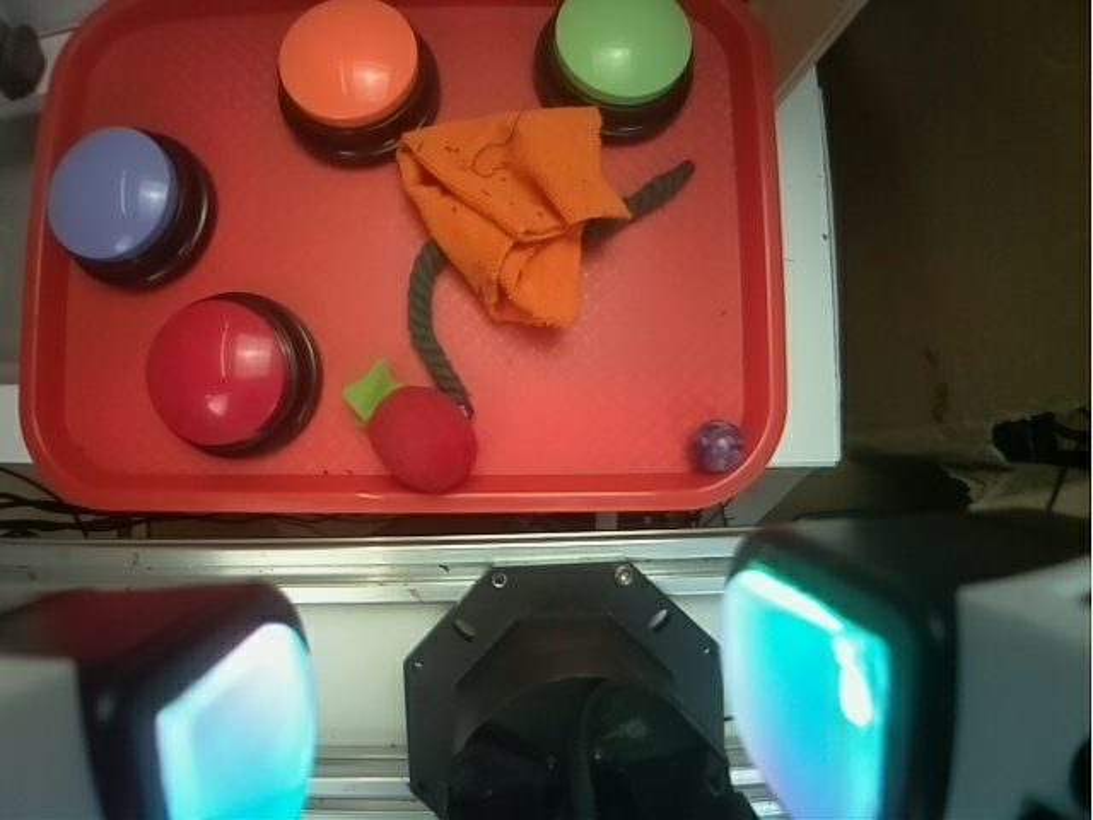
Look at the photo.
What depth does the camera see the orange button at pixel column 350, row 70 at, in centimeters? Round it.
27 cm
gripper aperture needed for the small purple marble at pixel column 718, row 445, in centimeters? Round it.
3 cm
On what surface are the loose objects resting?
A red plastic tray
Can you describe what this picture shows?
A red tray seen from above holds four domed buttons, an orange cloth over a dark rope, a red toy with a green top and a small purple ball, with gripper parts in the foreground.
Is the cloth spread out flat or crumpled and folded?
The cloth is crumpled and folded over itself.
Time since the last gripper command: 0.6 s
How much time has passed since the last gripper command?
It has been 0.6 s since the last gripper command.
